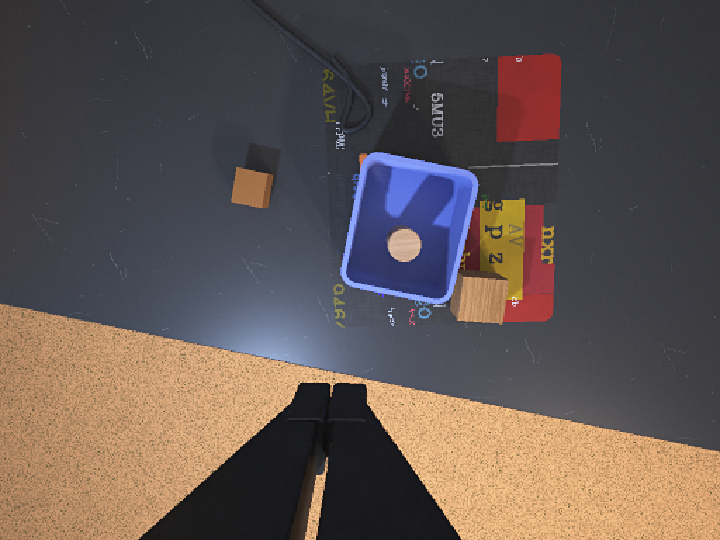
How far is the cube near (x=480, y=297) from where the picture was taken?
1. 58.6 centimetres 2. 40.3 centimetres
2. 40.3 centimetres

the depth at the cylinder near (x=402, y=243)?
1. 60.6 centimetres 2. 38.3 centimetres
2. 38.3 centimetres

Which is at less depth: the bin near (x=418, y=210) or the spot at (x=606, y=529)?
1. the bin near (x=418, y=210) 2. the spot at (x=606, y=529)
1. the bin near (x=418, y=210)

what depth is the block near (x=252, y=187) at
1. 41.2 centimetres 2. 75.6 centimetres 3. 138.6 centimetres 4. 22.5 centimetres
1. 41.2 centimetres

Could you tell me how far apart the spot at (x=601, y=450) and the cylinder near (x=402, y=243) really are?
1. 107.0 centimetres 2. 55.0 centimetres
1. 107.0 centimetres

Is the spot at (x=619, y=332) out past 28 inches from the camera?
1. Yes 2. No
2. No

